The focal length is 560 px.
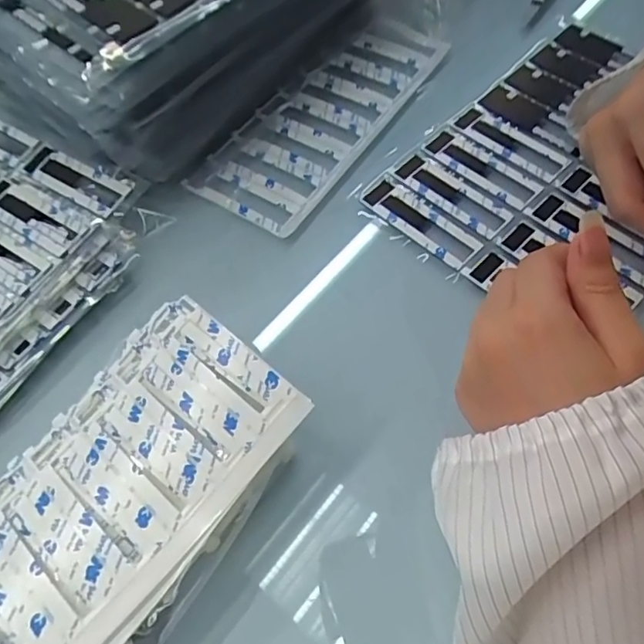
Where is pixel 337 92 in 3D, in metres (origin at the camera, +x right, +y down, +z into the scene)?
(0.012, -0.181, 0.436)

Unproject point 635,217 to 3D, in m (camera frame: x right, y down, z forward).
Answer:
(0.172, -0.057, 0.305)

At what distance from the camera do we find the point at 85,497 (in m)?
0.27

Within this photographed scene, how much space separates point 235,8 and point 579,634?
0.39m

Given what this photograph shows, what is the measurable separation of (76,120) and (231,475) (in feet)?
0.82

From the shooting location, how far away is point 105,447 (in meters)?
0.28

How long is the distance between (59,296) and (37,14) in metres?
0.19

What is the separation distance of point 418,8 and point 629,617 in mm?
452

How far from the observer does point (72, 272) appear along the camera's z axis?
352mm

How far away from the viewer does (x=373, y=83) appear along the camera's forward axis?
435 mm

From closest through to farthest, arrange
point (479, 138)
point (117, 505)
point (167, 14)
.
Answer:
point (117, 505) < point (167, 14) < point (479, 138)

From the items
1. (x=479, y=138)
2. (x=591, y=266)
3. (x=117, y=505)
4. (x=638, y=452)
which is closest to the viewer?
(x=638, y=452)

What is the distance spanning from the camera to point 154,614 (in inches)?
9.82

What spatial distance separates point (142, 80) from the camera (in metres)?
0.34

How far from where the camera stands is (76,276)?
0.35m

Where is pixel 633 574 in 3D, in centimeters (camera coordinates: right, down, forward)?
(11.2, 9.1, 20.1)

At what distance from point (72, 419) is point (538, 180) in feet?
1.07

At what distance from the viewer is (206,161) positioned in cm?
40.7

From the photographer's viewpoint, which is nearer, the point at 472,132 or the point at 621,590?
the point at 621,590

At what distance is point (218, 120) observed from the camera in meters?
0.40

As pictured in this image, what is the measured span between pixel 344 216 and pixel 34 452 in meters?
0.24

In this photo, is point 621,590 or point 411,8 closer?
point 621,590

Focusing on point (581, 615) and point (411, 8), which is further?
point (411, 8)
